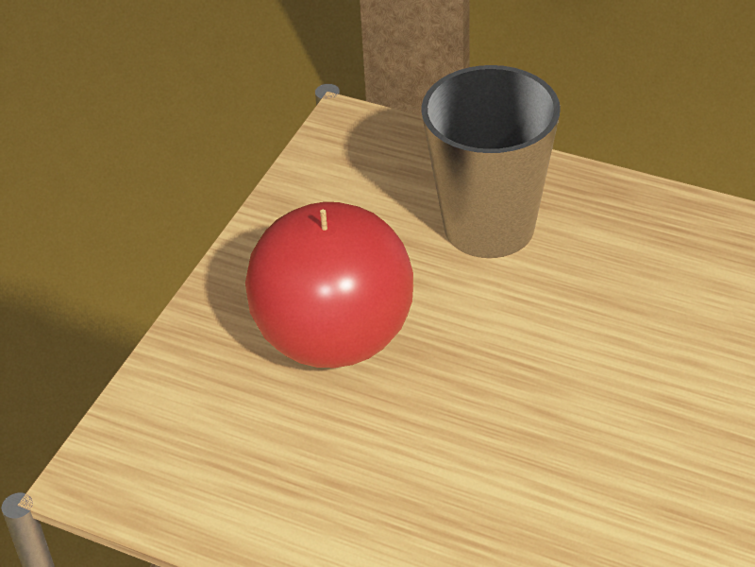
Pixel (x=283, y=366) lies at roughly 0.73 meters from the camera.
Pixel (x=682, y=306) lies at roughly 0.74 meters from the camera.
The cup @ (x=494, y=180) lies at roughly 0.72 meters from the camera.
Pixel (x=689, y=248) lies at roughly 0.77 meters from the camera.
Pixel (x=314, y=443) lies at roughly 0.69 meters from the camera.
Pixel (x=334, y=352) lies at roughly 0.69 meters from the camera.
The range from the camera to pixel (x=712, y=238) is 0.77 meters.
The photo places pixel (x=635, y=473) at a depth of 0.67 meters.
